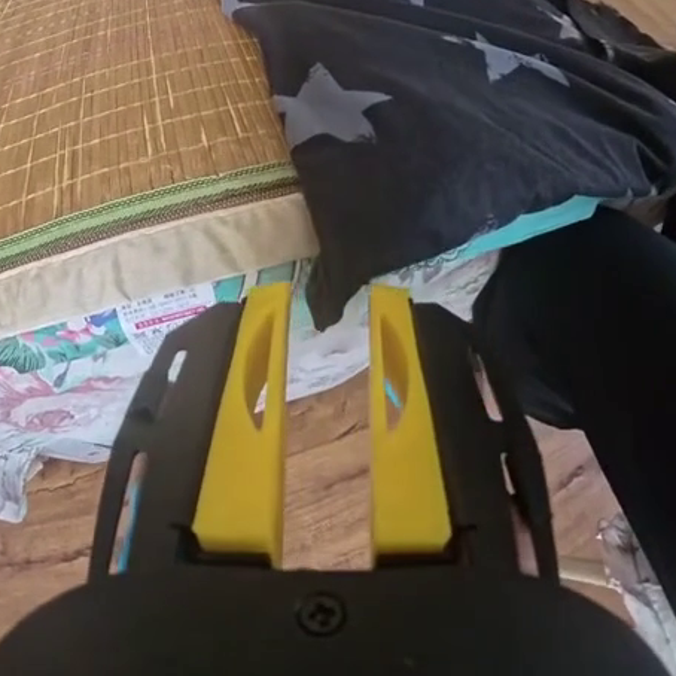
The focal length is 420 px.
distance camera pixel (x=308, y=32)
9.1 in.
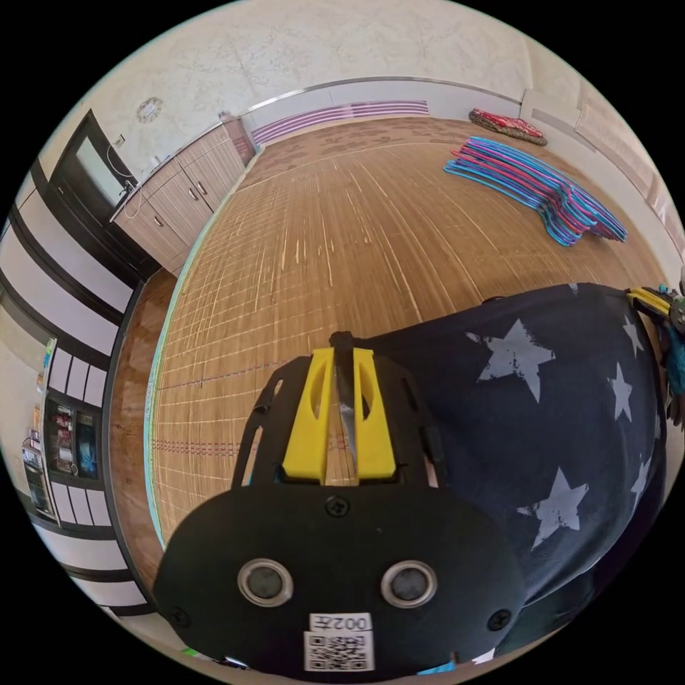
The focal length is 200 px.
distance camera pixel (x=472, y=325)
7.0 in.
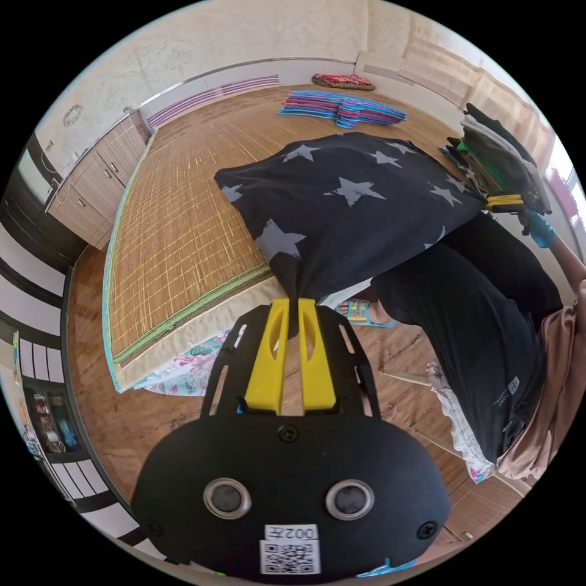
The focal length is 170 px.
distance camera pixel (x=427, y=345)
28.9 in.
